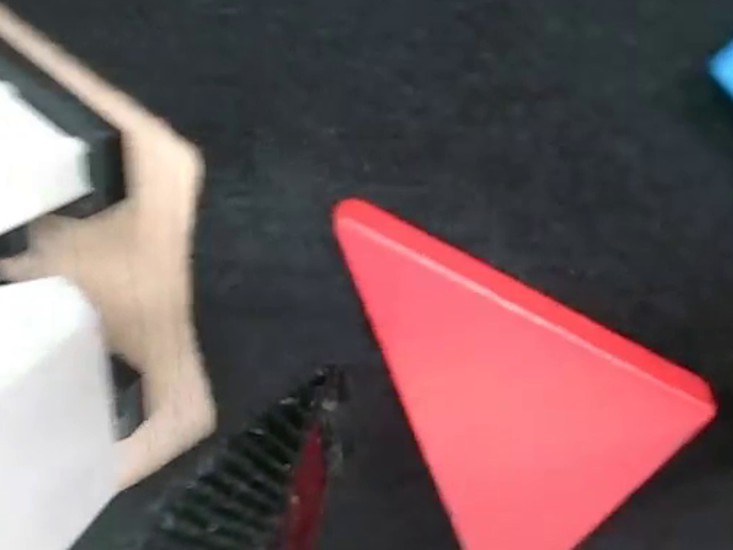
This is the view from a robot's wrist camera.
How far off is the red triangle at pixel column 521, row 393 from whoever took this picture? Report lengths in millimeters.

About 118 millimeters from the camera.

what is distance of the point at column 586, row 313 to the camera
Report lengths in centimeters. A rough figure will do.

It's about 11 centimeters away.

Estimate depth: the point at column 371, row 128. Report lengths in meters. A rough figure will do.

Roughly 0.11 meters from the viewpoint.

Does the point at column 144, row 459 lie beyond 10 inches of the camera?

no

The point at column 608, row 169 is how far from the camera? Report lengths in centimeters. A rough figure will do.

Somewhere near 10 centimeters.

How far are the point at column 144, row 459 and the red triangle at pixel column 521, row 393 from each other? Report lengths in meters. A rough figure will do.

They're about 0.10 meters apart.

